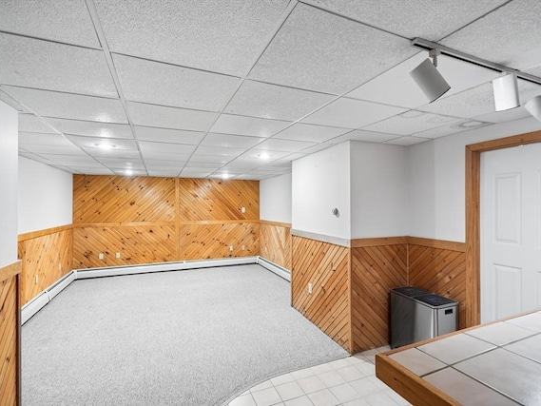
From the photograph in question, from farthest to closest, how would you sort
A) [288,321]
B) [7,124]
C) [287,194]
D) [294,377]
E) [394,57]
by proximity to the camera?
1. [287,194]
2. [288,321]
3. [294,377]
4. [7,124]
5. [394,57]

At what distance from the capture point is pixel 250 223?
325 inches

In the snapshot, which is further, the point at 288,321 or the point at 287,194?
the point at 287,194

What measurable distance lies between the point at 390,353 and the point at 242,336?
293cm

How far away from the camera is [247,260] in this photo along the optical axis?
8016mm

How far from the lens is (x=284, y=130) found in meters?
2.93

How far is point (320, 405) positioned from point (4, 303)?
2594 millimetres

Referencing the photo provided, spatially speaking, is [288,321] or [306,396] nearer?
[306,396]

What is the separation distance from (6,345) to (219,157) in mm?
3215

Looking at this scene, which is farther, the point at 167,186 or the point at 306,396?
the point at 167,186

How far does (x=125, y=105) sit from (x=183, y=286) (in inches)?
181

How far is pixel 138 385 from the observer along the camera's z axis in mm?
2745

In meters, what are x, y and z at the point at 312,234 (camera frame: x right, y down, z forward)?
(0.63, 0.46, 4.15)

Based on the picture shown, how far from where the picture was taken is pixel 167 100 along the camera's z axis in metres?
2.12

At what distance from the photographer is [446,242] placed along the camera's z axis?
311cm

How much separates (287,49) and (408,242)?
9.98 ft

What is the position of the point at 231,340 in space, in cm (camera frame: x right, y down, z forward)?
(-49, 175, 360)

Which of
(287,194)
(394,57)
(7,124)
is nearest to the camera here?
(394,57)

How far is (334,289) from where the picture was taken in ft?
11.9

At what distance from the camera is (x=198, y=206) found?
7.82 metres

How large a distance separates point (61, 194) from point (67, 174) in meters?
0.62

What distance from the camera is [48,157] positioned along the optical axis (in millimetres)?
4557

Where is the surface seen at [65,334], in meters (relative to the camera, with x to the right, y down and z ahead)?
(-2.74, 1.76, 3.90)
